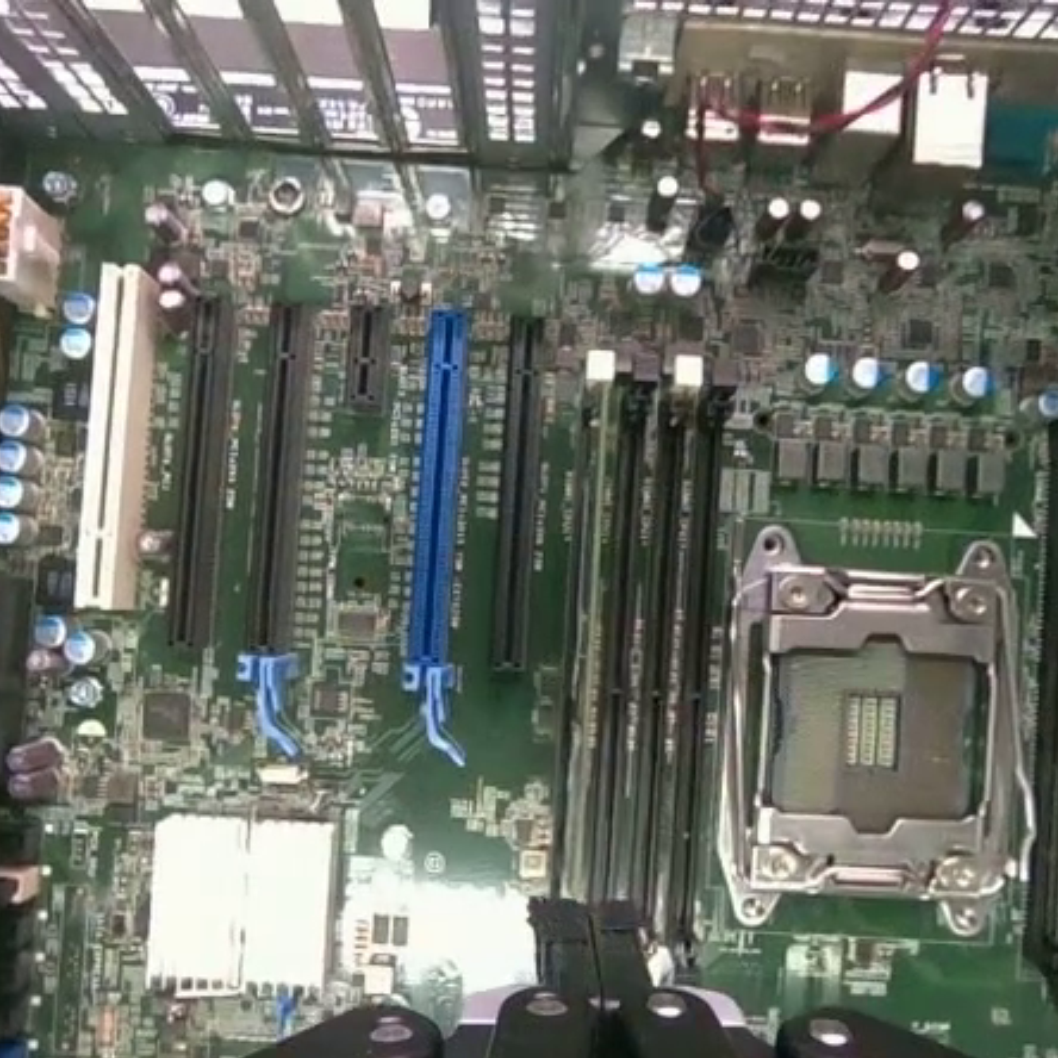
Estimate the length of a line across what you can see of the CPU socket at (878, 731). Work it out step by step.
True size ≈ 8.3 cm
Endpoints: (871, 895), (885, 574)
Apparent size = √((885 − 871)² + (895 − 574)²) = 321 px
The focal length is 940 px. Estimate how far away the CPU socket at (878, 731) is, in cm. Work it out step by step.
Distance = focal length × true size ÷ apparent size = 940 × 8.3 ÷ 321 = 24.3 cm
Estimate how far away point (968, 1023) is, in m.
0.242
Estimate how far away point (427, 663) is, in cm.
23.2
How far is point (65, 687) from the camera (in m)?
0.241
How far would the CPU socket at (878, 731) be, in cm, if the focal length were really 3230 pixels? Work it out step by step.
Distance = focal length × true size ÷ apparent size = 3230 × 8.3 ÷ 321 = 83.5 cm
